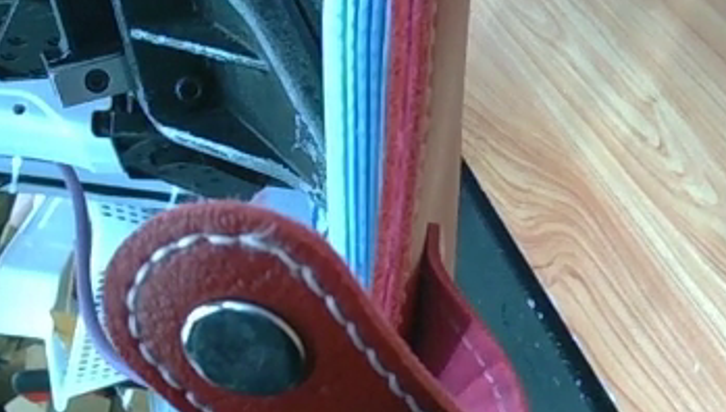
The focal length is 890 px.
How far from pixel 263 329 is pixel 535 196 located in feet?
1.05

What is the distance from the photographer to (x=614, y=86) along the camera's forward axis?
0.34 m

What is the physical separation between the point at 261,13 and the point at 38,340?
2.906 ft

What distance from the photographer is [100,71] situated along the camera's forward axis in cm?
22.5

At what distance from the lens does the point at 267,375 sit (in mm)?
68

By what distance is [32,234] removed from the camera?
0.94 metres

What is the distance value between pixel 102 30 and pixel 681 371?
20.3 cm

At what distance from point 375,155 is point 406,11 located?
1.6 centimetres

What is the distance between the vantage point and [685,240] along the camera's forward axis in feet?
0.96

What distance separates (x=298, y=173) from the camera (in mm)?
186

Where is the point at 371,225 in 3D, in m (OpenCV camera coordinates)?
(0.001, 0.002, 0.101)

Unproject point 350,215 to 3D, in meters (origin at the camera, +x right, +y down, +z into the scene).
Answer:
(-0.001, 0.001, 0.101)

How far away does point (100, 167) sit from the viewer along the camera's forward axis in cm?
47.3

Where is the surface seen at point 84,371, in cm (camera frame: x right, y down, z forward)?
(-28.6, 17.2, 93.0)

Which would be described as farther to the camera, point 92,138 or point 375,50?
point 92,138

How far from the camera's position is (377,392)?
0.07 m

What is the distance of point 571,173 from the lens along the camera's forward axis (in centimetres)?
35.4
